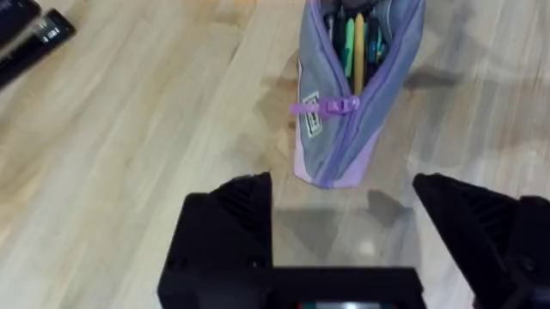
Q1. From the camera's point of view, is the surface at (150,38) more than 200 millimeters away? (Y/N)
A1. Y.

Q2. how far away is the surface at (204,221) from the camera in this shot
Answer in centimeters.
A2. 14 centimeters.

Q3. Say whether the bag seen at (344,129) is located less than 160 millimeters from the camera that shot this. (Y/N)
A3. N.

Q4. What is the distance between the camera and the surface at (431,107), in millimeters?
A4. 348 millimeters.

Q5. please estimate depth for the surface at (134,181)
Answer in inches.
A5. 13 inches.

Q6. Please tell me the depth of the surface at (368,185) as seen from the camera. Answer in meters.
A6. 0.33 meters.

